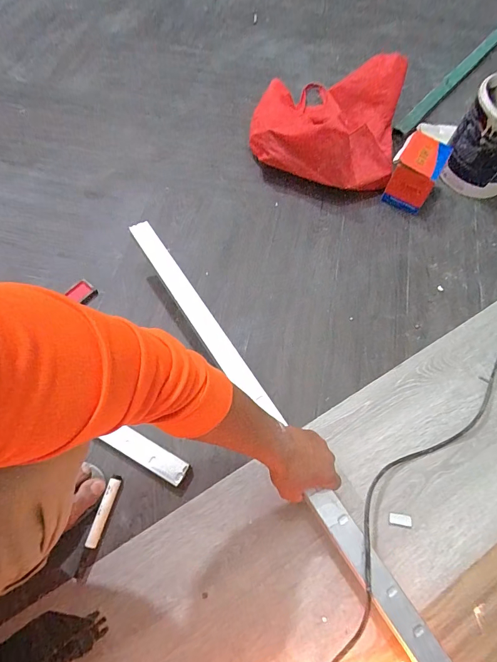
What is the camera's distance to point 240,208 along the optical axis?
2.798ft

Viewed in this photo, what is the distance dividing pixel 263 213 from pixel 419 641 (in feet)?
2.59

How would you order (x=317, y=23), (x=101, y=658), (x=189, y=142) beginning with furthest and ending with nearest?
(x=317, y=23) > (x=189, y=142) > (x=101, y=658)

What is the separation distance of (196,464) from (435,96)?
108.4 centimetres

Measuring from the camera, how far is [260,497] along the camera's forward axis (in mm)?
596

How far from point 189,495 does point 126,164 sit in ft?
2.56

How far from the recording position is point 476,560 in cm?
55.9

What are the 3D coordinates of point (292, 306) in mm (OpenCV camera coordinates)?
(89, -50, 743)

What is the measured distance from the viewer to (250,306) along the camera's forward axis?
0.75 metres

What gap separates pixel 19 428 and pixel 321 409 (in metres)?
0.52

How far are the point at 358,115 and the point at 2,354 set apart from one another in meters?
0.87

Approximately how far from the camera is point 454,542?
1.874 feet

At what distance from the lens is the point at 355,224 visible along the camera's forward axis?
83.9 cm

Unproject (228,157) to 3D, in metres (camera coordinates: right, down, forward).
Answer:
(-0.051, -0.436, 0.928)

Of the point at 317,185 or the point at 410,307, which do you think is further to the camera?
the point at 317,185

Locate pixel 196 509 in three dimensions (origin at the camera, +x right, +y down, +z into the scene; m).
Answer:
(-0.082, 0.282, 0.586)

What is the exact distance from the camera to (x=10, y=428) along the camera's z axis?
21.5 centimetres

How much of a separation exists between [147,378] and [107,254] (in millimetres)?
566

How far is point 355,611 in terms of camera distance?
528 millimetres

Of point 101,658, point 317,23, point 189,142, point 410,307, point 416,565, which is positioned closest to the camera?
point 101,658

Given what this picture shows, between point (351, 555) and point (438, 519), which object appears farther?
point (438, 519)

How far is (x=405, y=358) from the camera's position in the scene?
0.71 m

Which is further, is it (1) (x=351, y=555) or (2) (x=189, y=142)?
(2) (x=189, y=142)
